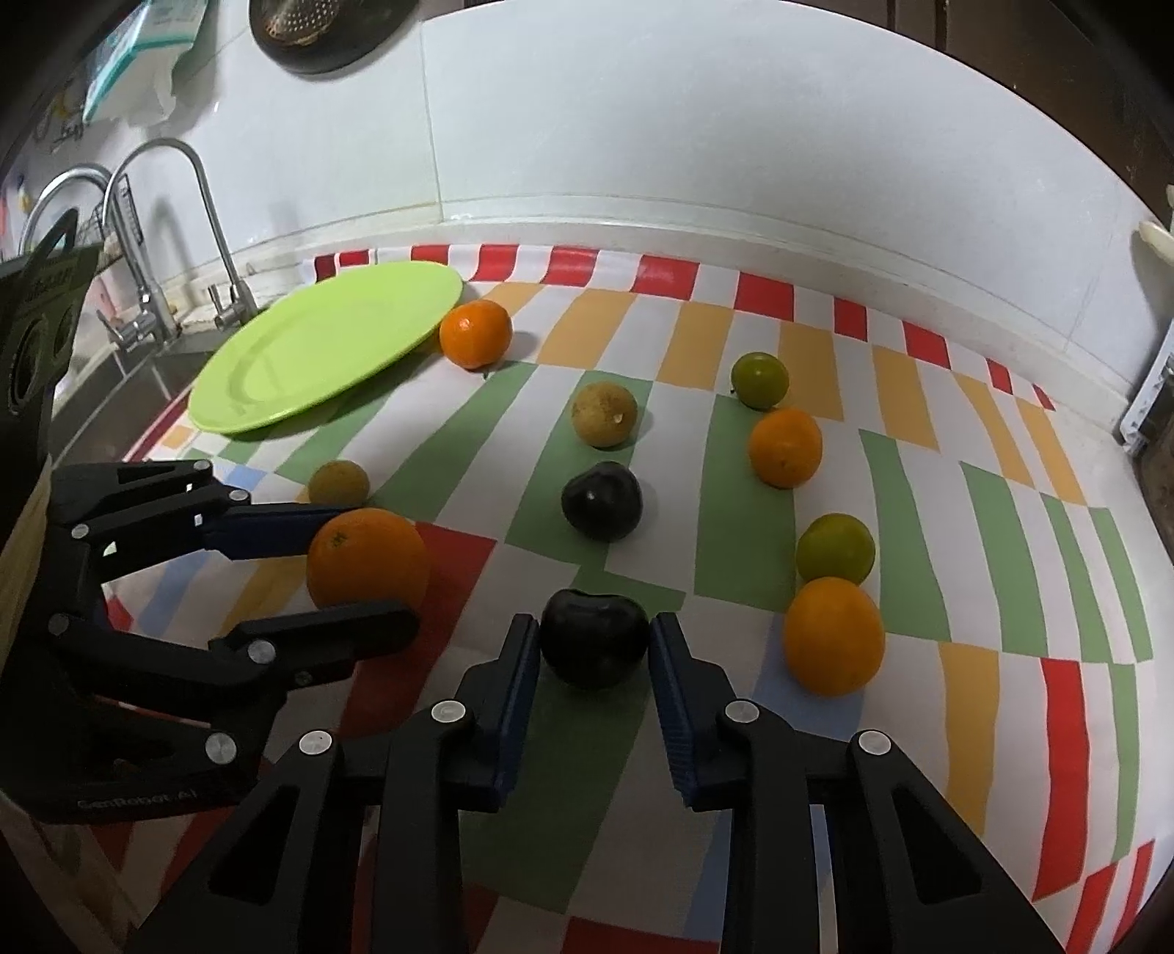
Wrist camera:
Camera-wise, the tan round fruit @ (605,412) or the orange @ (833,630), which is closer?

the orange

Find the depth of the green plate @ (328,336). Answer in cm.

27.2cm

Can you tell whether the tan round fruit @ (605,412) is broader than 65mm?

no

